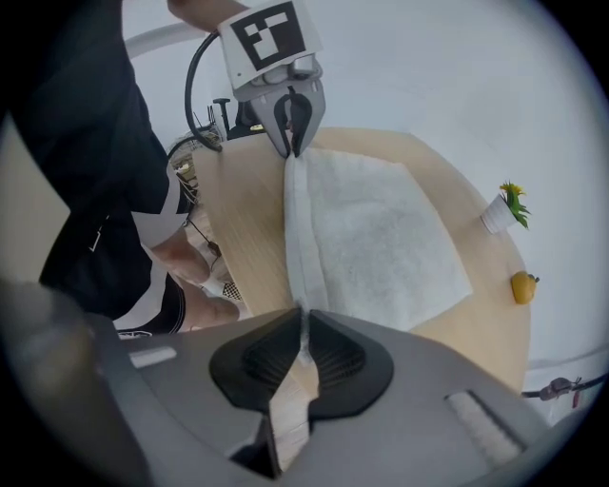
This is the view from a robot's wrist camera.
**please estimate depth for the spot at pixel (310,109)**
15.3 cm

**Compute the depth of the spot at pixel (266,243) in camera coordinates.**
13.5 cm

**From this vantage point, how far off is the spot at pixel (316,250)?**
13.9 cm

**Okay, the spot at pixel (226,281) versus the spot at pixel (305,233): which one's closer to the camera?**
the spot at pixel (305,233)

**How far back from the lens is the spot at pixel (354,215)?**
16.9 cm

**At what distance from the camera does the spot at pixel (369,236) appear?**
15.6 cm

